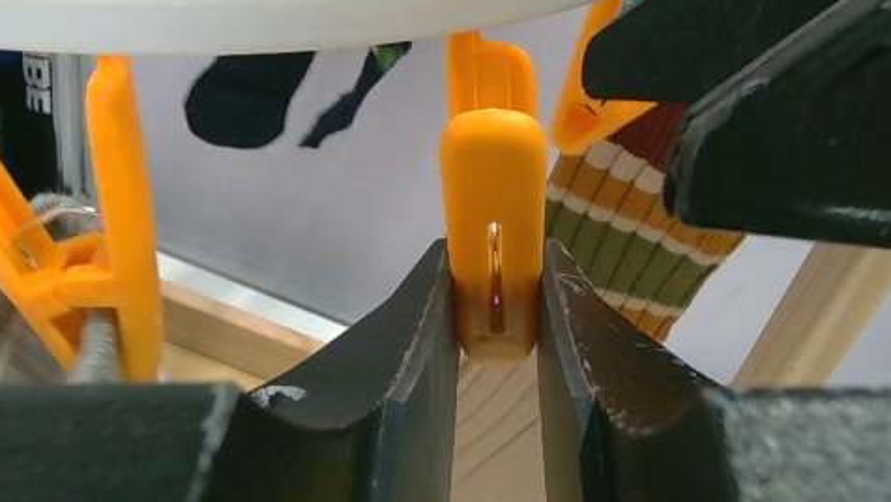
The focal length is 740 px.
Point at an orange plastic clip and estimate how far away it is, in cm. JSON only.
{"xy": [495, 143], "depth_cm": 11.1}
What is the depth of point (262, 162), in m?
0.69
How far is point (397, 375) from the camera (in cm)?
8.2
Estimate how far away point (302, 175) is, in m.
0.68
